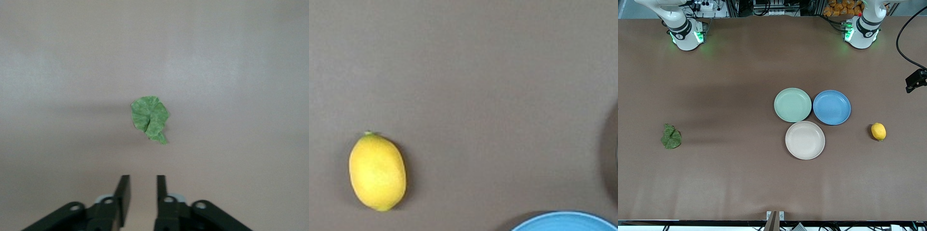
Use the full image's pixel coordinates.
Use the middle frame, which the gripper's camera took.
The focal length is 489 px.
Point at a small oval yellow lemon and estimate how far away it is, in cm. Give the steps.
Location: (378, 172)
Edge pixels: (378, 134), (378, 210)
Span in the image = 210 - 134 = 76 px
Real span ≈ 8.5 cm
Distance from the camera = focal length × real span / span in the image = 489 × 8.5 / 76 = 54.7 cm
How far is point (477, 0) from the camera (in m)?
0.57
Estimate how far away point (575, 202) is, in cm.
58.9
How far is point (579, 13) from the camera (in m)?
0.56
